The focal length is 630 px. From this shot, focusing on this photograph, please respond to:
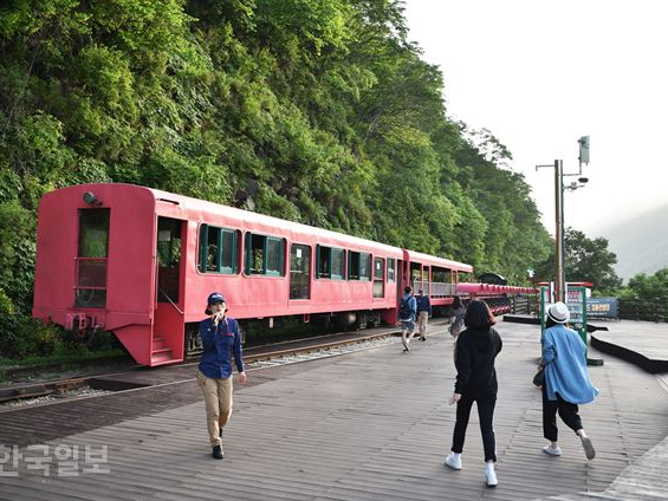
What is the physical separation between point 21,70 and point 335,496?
15.3 meters

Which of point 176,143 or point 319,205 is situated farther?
point 319,205

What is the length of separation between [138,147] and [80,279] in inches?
322

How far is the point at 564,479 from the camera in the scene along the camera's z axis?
16.7 feet

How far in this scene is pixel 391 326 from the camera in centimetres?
2432

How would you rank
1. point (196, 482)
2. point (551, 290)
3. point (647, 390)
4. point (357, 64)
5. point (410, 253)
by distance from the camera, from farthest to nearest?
1. point (357, 64)
2. point (410, 253)
3. point (551, 290)
4. point (647, 390)
5. point (196, 482)

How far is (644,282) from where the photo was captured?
40798mm

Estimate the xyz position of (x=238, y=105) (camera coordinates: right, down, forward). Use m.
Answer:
(-3.95, -5.98, 26.27)

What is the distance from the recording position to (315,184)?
3051 cm

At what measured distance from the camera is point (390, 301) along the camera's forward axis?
23.4 metres

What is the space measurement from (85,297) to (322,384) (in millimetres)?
4517

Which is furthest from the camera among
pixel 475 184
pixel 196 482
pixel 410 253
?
pixel 475 184

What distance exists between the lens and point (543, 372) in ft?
19.7

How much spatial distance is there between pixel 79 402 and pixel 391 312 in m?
17.4

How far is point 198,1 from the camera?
85.9 feet

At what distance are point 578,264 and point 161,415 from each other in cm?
5312

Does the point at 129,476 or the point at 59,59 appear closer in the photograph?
the point at 129,476

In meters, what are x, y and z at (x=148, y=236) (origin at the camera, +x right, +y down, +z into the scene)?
(-3.11, -0.23, 10.69)

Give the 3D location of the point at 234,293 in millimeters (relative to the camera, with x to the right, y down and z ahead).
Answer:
(-2020, 878, 12956)

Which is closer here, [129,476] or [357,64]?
[129,476]

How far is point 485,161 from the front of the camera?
67631 millimetres

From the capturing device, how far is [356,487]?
4.77 m

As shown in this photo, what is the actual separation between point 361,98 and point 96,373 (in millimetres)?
31344
